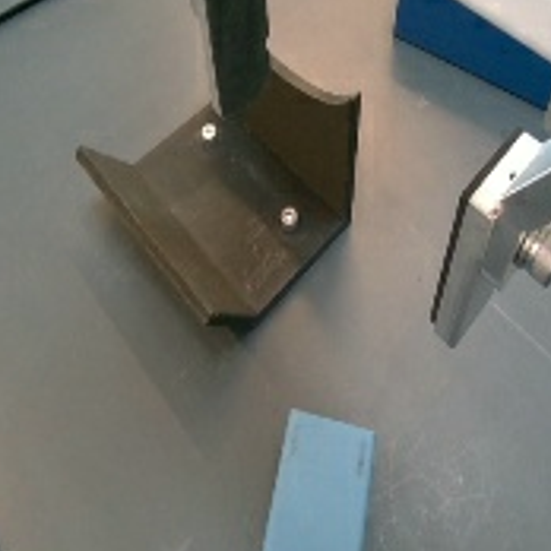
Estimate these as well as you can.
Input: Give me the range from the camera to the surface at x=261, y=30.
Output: ~161 millimetres
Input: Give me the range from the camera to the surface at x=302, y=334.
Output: ~270 millimetres
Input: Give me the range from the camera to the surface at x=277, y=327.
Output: ~273 millimetres
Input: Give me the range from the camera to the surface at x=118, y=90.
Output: ~366 millimetres
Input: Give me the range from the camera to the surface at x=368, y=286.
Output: ~281 millimetres
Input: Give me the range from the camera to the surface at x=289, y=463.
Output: ~214 millimetres
